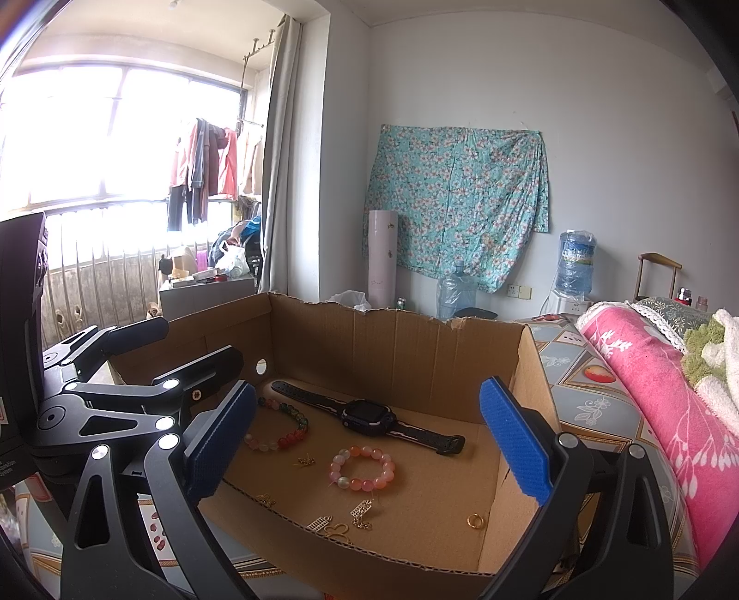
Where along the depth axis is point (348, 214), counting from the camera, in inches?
93.3
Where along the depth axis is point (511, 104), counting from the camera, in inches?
67.5
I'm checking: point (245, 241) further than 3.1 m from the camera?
no
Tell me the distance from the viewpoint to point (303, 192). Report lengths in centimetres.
201.5
